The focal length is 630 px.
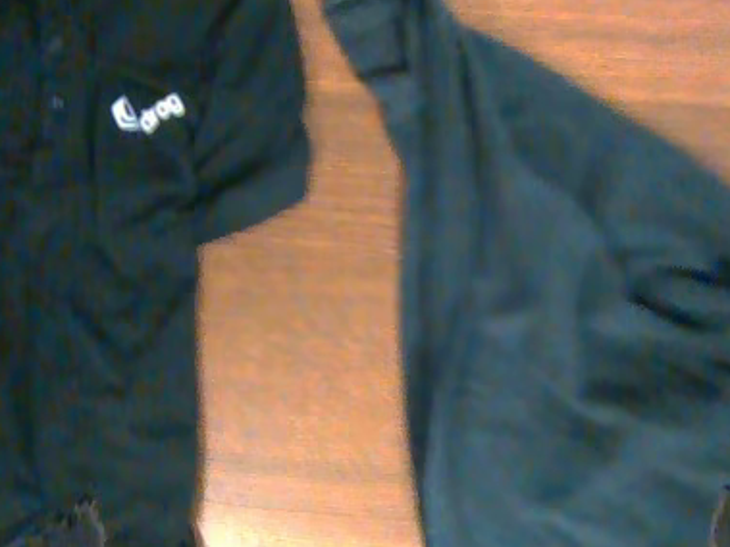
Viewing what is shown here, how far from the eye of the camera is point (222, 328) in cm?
40.3

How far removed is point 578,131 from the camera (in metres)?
0.372

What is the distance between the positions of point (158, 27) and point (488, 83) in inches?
8.17

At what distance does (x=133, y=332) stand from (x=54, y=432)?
8.4 centimetres

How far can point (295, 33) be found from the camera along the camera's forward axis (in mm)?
394

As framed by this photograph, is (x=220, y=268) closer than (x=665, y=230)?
No

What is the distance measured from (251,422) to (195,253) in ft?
0.368

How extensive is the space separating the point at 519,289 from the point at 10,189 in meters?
0.328

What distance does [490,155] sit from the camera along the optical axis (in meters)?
0.381

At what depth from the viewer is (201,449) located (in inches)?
15.83

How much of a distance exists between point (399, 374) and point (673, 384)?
163 mm

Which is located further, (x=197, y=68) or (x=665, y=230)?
(x=197, y=68)

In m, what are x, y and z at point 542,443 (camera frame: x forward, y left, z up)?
(0.364, -0.106, -0.102)

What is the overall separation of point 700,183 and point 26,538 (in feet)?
1.238

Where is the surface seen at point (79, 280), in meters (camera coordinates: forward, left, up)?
(0.411, 0.180, -0.005)

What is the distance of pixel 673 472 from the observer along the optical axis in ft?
1.143

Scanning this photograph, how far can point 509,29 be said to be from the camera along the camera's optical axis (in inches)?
15.09

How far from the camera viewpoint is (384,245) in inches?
15.32

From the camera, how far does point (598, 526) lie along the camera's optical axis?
34.8 centimetres

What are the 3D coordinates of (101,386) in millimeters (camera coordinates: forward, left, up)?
(407, 167, -72)
